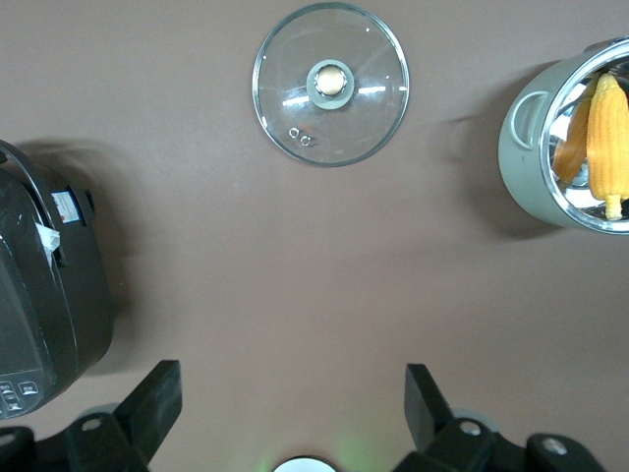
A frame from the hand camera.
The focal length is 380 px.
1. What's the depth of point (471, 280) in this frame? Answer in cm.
About 64.1 centimetres.
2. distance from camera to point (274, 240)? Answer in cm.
About 63.4 centimetres.
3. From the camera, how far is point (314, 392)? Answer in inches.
About 27.0 inches.
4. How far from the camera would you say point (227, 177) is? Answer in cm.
About 61.6 centimetres.
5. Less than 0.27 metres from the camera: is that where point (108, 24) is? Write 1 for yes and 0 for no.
0
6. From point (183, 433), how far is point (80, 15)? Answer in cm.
About 72.2 centimetres.
